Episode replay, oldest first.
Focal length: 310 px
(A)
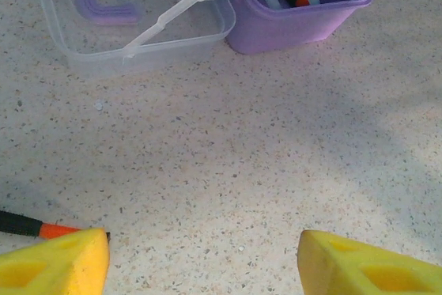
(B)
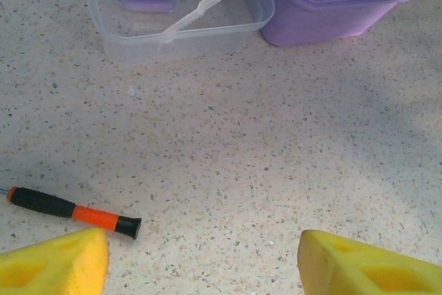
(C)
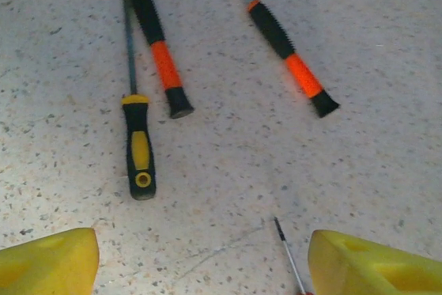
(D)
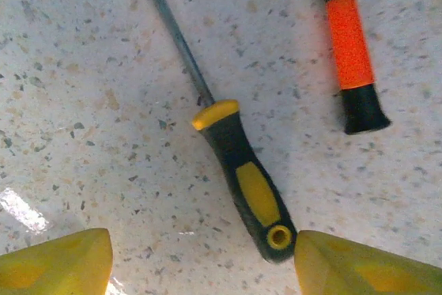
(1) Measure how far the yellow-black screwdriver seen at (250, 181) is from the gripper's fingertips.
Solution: Around 2.7 cm.
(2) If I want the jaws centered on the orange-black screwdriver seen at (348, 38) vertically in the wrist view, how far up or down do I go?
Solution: 5.4 cm up.
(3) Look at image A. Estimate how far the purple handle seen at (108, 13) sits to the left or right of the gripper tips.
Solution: 9.7 cm to the left.
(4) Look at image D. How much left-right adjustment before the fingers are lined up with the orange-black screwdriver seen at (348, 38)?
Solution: 5.0 cm to the right.
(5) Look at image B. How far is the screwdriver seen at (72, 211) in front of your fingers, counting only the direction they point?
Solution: Around 9.9 cm.
